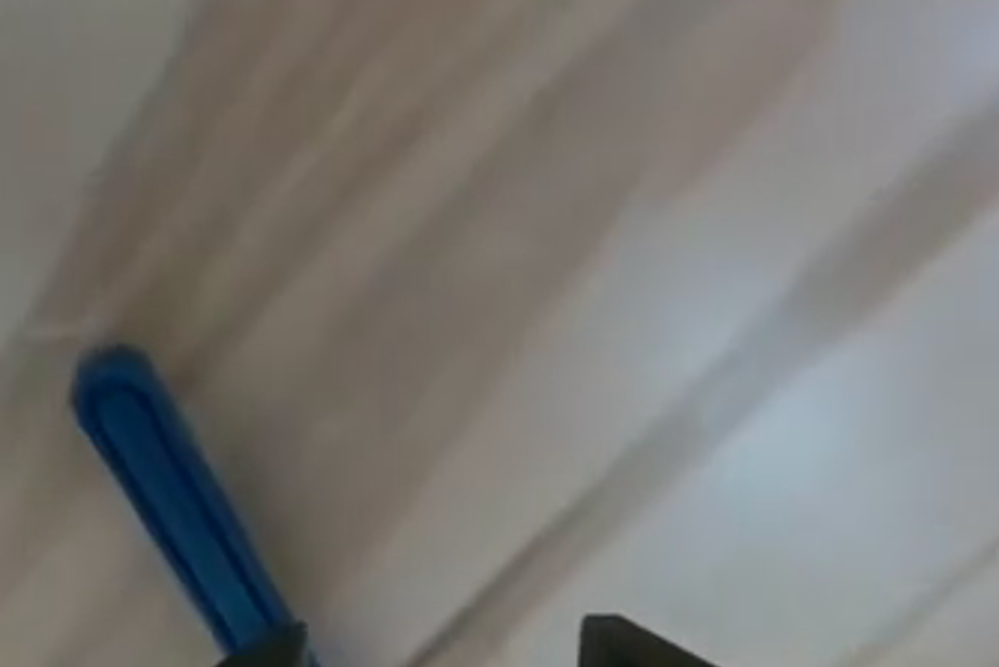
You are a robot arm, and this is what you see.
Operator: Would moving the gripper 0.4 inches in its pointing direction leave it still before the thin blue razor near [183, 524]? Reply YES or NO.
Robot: YES
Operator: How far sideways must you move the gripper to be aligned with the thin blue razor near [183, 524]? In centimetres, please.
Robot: left by 3.4
